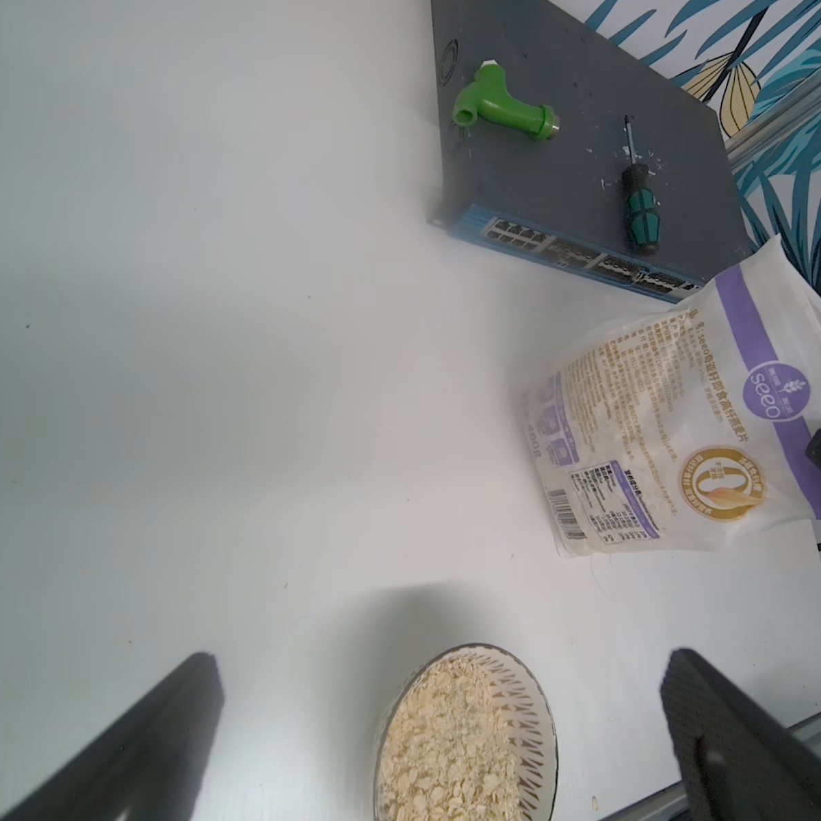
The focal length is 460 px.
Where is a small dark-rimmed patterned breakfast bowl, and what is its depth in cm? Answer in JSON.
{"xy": [527, 717], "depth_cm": 27.7}
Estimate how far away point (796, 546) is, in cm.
55.9
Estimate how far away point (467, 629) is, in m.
0.33
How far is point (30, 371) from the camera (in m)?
0.24
